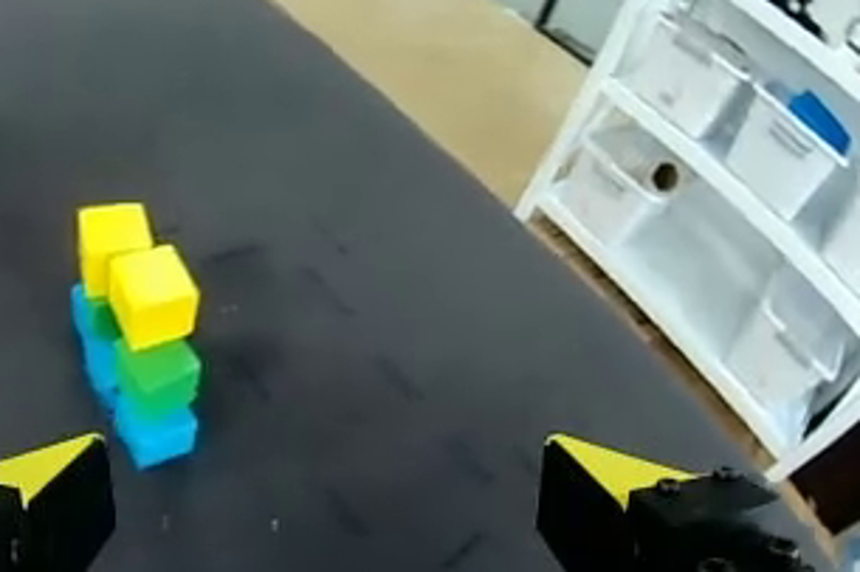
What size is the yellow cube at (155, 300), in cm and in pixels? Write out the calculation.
Physical span ≈ 3.9 cm
Edges: (141, 252), (167, 338)
Span in the image = √((167 − 141)² + (338 − 252)²) = 90 px
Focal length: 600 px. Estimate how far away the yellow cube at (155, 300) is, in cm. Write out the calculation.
Depth = focal length × physical span / span in the image = 600 × 3.9 / 90 = 26.0 cm
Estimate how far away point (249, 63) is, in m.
0.58
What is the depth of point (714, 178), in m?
1.25
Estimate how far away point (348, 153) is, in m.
0.51
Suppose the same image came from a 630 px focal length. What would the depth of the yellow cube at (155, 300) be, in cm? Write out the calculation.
Depth = focal length × physical span / span in the image = 630 × 3.9 / 90 = 27.3 cm
